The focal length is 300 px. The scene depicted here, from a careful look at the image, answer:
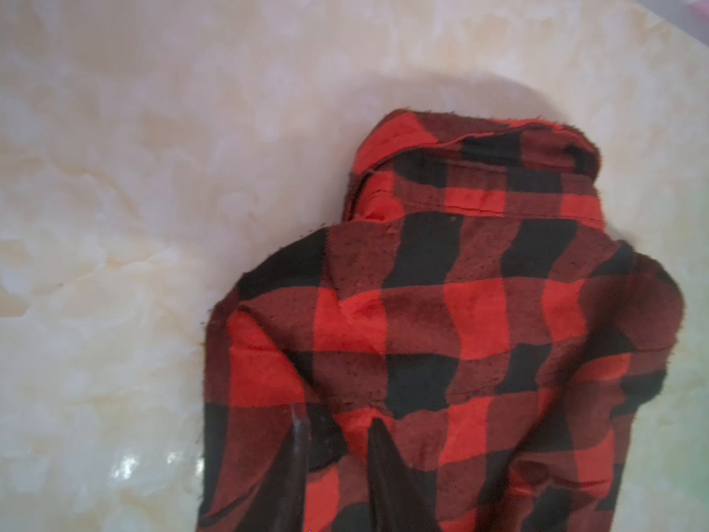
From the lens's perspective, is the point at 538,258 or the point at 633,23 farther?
the point at 633,23

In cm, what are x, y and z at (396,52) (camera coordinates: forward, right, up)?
(15.4, 2.1, 10.2)

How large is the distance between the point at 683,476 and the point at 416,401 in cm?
30.8

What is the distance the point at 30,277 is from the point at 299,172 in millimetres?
121

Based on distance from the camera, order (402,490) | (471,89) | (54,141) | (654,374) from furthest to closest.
1. (654,374)
2. (471,89)
3. (54,141)
4. (402,490)

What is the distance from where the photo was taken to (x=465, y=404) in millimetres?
181

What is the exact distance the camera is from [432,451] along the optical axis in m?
0.17

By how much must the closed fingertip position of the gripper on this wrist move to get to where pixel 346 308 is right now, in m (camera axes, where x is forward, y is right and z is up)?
(0.048, 0.002, 0.032)

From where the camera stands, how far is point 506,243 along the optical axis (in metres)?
0.17

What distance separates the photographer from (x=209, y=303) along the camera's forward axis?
5.47 inches

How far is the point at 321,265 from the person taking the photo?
5.42 inches

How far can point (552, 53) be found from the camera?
186 millimetres

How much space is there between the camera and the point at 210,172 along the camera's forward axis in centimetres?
13.2

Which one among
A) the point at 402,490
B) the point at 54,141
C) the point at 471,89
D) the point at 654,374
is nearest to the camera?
the point at 402,490

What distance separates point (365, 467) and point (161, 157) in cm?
15.8

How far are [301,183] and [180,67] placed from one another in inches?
2.68

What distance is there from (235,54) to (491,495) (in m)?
0.27

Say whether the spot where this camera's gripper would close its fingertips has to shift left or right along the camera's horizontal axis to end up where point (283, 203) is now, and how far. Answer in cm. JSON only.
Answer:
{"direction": "left", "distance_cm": 2.9}

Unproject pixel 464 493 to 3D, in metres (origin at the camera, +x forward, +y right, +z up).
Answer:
(0.186, 0.067, -0.130)

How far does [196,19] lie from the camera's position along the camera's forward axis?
4.88 inches

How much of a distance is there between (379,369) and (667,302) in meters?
0.19

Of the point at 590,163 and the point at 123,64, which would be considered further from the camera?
the point at 590,163

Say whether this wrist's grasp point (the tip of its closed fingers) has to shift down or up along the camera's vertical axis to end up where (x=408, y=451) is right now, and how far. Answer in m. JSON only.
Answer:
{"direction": "down", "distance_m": 0.046}

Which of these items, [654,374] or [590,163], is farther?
[654,374]

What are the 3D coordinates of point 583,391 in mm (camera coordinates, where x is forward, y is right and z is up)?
(192, 141, -73)

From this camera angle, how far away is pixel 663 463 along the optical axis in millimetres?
273

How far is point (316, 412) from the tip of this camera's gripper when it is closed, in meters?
0.03
